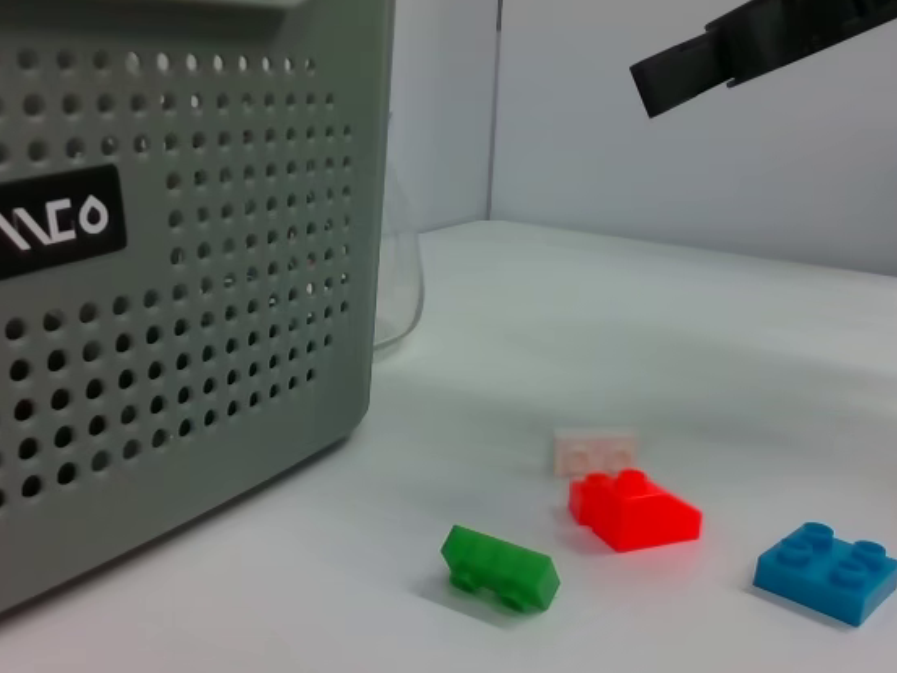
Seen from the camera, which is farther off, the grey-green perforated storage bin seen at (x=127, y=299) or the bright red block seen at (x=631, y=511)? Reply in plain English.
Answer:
Of the grey-green perforated storage bin seen at (x=127, y=299) and the bright red block seen at (x=631, y=511), the more remote from the camera is the bright red block.
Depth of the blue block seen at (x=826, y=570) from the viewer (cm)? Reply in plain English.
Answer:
Measured from the camera, the blue block seen at (x=826, y=570) is 29.1 cm away.
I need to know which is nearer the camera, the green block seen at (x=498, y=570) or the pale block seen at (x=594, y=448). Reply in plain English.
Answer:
When the green block seen at (x=498, y=570) and the pale block seen at (x=594, y=448) are compared by distance to the camera, the closer is the green block.
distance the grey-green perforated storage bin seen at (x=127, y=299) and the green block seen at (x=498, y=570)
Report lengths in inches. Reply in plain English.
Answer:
The straight-line distance between the grey-green perforated storage bin seen at (x=127, y=299) and the green block seen at (x=498, y=570) is 4.9 in.
